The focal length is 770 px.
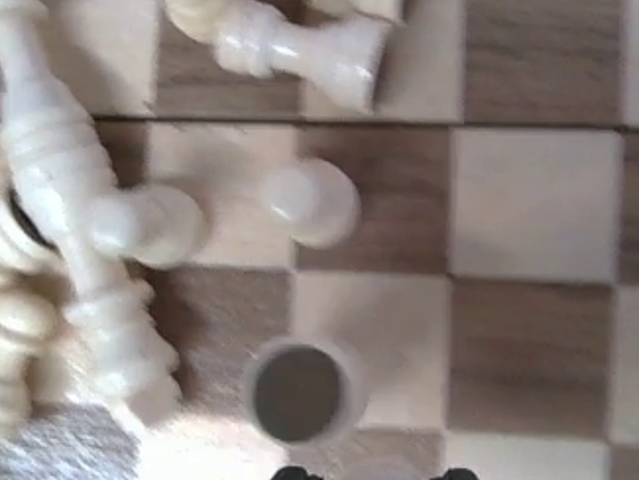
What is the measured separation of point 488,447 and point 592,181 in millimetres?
54

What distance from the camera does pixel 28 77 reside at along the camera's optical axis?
147mm

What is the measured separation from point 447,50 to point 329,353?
68mm

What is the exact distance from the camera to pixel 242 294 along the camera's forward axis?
15.4cm

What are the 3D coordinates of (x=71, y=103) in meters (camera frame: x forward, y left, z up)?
(0.148, 0.046, 0.026)

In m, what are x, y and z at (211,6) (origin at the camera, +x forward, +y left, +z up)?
(0.143, 0.020, 0.043)

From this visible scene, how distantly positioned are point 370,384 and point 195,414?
36 millimetres

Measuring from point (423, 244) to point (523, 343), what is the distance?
0.03 meters

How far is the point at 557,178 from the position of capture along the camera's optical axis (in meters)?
0.14

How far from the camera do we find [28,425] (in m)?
0.16

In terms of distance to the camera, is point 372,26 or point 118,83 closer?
point 372,26

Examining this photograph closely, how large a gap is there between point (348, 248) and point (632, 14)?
2.73 inches

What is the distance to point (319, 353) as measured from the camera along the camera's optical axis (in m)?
0.11

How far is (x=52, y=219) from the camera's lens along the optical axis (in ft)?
0.47

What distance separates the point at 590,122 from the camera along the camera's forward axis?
141mm

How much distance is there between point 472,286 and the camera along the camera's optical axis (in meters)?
0.14

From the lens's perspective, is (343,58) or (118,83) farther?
(118,83)

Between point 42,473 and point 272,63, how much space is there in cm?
9.6

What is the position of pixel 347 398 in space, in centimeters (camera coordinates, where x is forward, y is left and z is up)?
(10.9, -0.4, -2.2)

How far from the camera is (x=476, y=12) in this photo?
0.15 m
